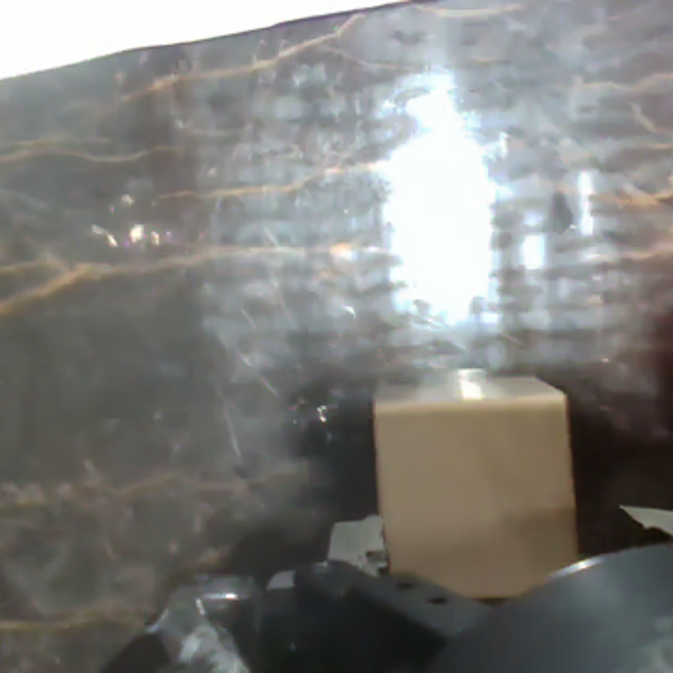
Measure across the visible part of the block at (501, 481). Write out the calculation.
True size ~ 4.1 cm
Edge pixels: (378, 490), (572, 477)
Size in the image = sqrt((572 - 378)**2 + (490 - 477)**2) = 194 px
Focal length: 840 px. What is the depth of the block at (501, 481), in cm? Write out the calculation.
Depth = focal length * true size / size in the image = 840 * 4.1 / 194 = 17.8 cm
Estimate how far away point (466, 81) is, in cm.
24.8
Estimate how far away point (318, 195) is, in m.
0.251
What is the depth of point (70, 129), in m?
0.254
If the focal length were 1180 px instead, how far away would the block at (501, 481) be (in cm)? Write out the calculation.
Depth = focal length * true size / size in the image = 1180 * 4.1 / 194 = 24.9 cm
